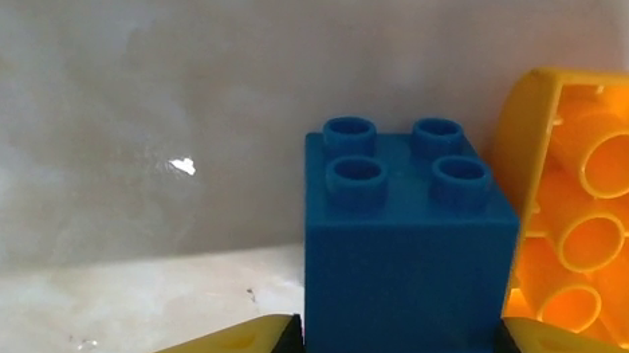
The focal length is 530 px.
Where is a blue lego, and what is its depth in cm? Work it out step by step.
Position in the image: (412, 228)
Endpoints: (306, 264), (510, 265)
Size in pixels = √((510 − 306)² + (265 − 264)²) = 204 px
True size ≈ 3.1 cm
Depth = focal length × true size ÷ size in pixels = 530 × 3.1 ÷ 204 = 8.1 cm
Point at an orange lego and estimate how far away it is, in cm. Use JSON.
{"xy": [600, 155], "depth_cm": 9.0}
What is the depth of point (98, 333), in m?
0.11
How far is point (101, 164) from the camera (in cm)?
9.7
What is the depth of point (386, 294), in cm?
8.0
